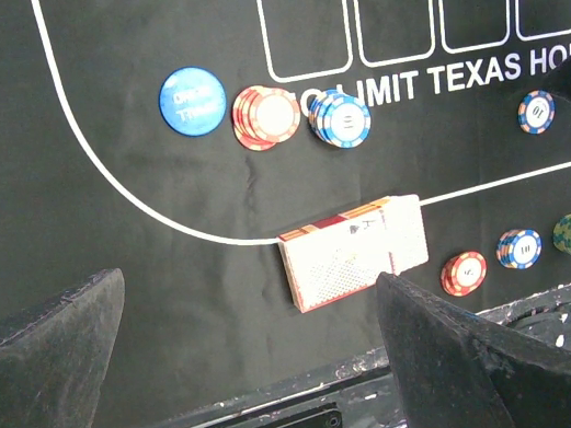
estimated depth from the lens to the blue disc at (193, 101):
31.3 centimetres
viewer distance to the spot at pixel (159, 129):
31.3 centimetres
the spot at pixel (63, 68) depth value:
28.5 centimetres
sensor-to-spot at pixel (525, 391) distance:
7.0 centimetres
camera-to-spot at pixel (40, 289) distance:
30.3 centimetres
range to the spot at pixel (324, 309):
38.8 centimetres
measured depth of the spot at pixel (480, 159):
41.6 centimetres
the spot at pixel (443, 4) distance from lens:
37.4 centimetres
